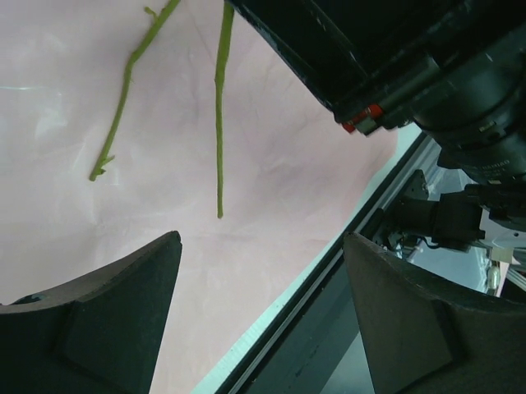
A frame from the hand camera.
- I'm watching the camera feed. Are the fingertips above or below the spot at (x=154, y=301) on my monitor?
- The fingertips appear above the spot at (x=154, y=301) in the picture.
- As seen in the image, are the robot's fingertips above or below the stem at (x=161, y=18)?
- In the image, the robot's fingertips are below the stem at (x=161, y=18).
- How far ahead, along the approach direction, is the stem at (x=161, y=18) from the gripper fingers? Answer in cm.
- 22.3 cm along the approach axis.
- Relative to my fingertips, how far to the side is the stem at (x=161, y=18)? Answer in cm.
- Best guess: 9.0 cm to the left.
